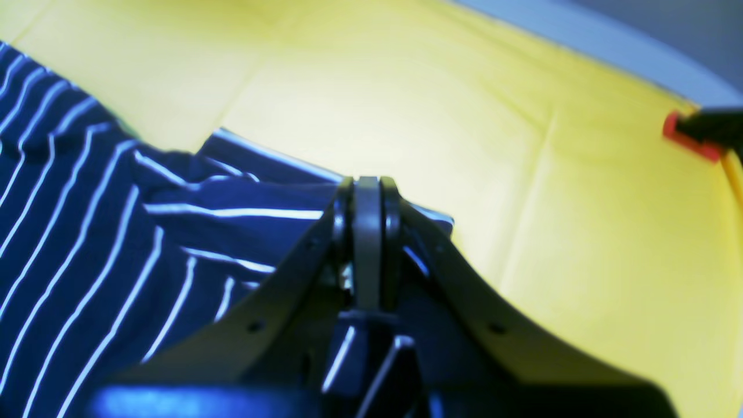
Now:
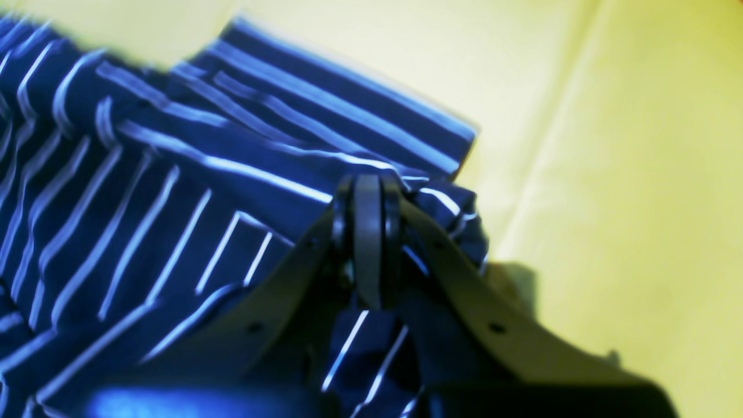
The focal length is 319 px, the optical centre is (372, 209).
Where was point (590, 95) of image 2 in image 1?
[526, 242]
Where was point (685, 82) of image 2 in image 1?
[601, 230]
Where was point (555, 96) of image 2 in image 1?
[496, 242]
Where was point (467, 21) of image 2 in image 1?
[415, 170]
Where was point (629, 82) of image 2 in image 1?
[556, 230]
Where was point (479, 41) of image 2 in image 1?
[427, 189]
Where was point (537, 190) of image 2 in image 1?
hidden
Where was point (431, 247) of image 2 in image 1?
on the gripper
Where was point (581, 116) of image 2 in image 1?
[520, 262]
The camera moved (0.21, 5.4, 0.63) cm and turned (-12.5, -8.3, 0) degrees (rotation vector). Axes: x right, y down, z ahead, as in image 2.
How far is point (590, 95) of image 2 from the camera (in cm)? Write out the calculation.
In image 1: (526, 242)
Lens distortion: small
Without the rotation = (526, 242) rotated by (12.5, 8.3, 0) degrees = (588, 172)
Disparity in y = 172 − 95 = 77 px
Pixels from centre = 172 − 209 = -37 px
Depth = (focal length × move down − pixels from centre × move ahead) ÷ disparity = (319 × 5.4 − (-37) × 0.63) ÷ 77 = (1722.6 − (-23.31)) ÷ 77 = 1745.91 ÷ 77 = 22.7 cm
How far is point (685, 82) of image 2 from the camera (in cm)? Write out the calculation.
In image 1: (601, 230)
Lens distortion: small
Without the rotation = (601, 230) rotated by (12.5, 8.3, 0) degrees = (683, 158)
Disparity in y = 158 − 82 = 76 px
Pixels from centre = 158 − 209 = -51 px
Depth = (focal length × move down − pixels from centre × move ahead) ÷ disparity = (319 × 5.4 − (-51) × 0.63) ÷ 76 = (1722.6 − (-32.13)) ÷ 76 = 1754.73 ÷ 76 = 23.1 cm
